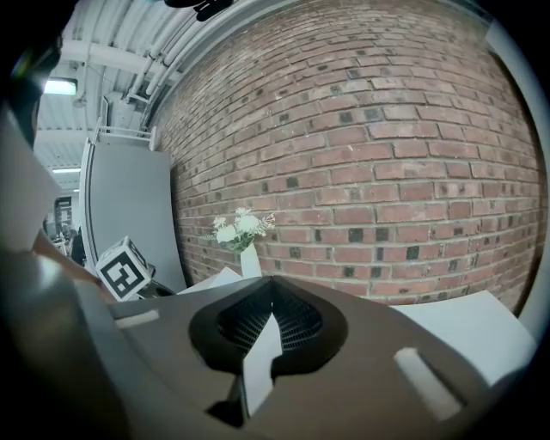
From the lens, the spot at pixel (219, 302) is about 6 centimeters away.
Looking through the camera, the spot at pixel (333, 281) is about 38 centimeters away.
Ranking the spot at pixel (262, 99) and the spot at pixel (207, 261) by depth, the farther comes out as the spot at pixel (207, 261).
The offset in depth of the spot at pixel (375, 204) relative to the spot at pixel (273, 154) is -12 centimeters.
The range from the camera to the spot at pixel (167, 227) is 68 centimeters.
